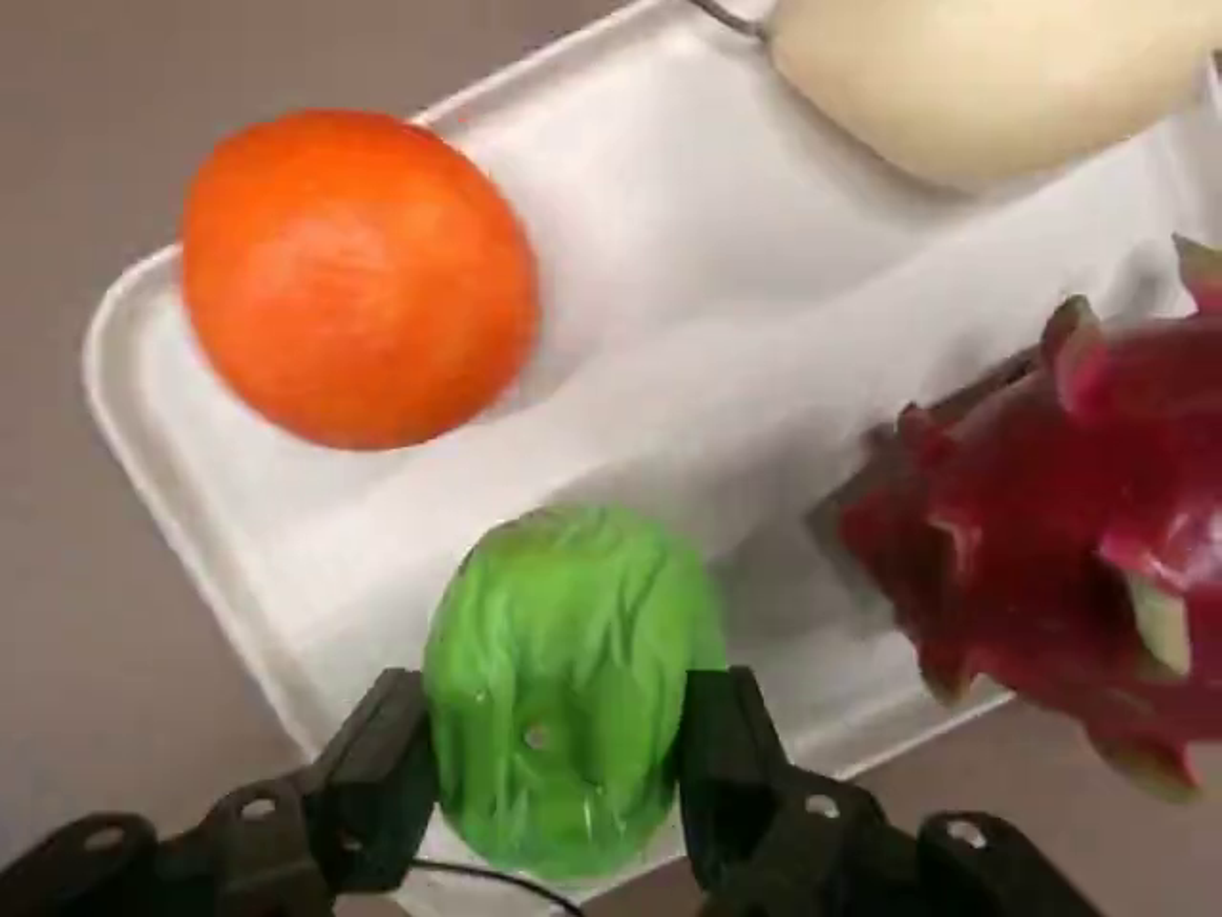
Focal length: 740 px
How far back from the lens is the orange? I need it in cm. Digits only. 13.4
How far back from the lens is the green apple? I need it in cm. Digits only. 12.0
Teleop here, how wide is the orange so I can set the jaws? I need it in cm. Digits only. 6.9
